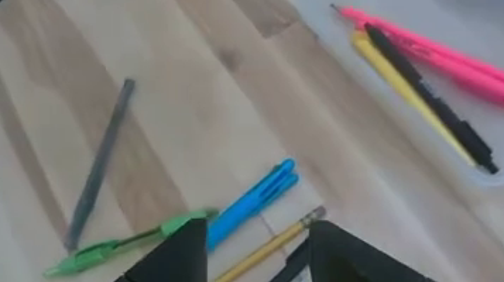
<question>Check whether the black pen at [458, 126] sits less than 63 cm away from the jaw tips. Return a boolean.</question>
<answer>True</answer>
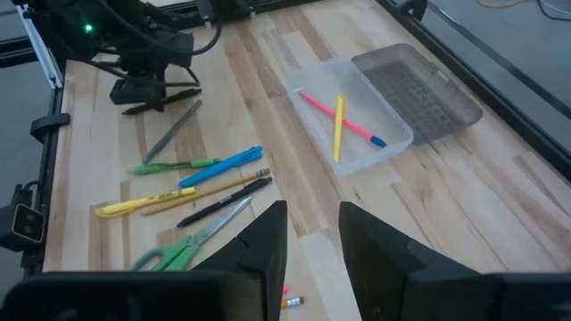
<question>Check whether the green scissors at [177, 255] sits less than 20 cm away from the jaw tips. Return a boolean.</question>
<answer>False</answer>
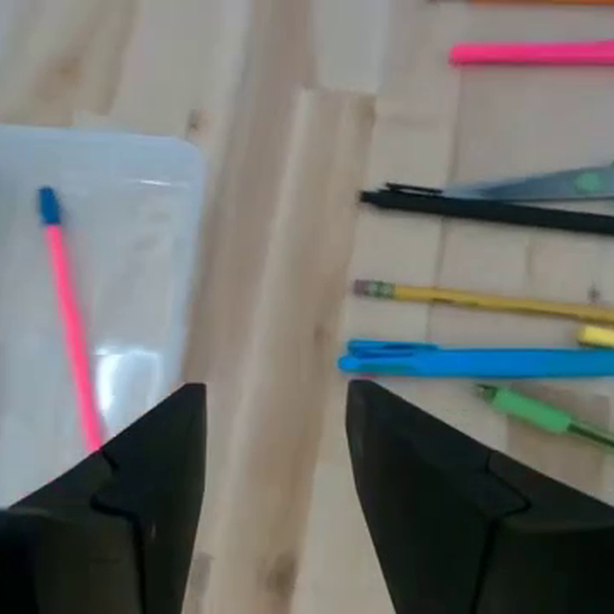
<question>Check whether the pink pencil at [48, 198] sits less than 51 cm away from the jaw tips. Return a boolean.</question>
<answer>True</answer>
